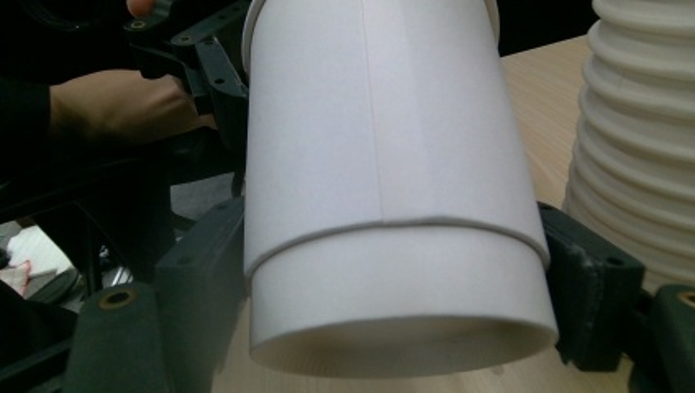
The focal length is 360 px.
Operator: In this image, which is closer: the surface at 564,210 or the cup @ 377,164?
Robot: the cup @ 377,164
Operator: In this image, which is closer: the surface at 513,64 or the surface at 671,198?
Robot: the surface at 671,198
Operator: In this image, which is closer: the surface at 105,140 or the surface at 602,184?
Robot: the surface at 602,184
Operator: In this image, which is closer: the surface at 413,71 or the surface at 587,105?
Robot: the surface at 413,71
